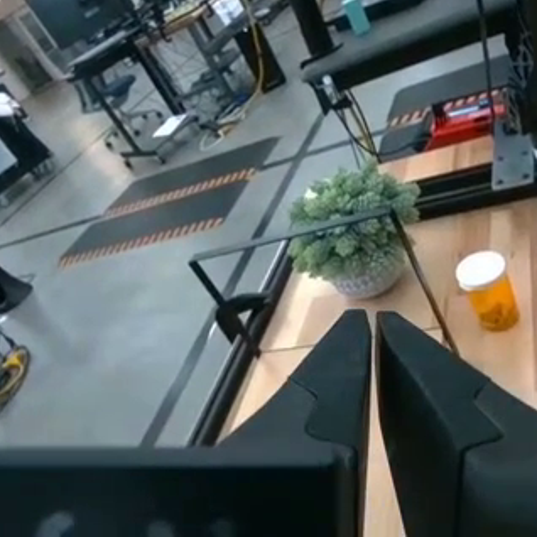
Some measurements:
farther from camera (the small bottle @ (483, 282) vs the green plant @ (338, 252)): The green plant.
